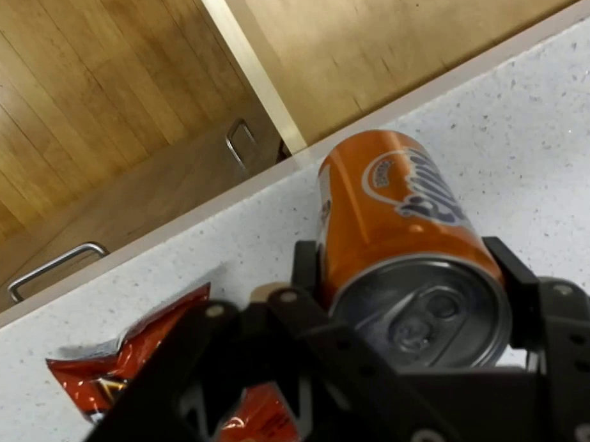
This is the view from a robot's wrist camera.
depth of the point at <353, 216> About 0.148 metres
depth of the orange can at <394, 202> About 0.146 metres
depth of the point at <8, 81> About 1.111 metres
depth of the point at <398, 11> About 0.357 metres
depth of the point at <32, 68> About 1.091 metres
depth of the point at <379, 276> About 0.127 metres
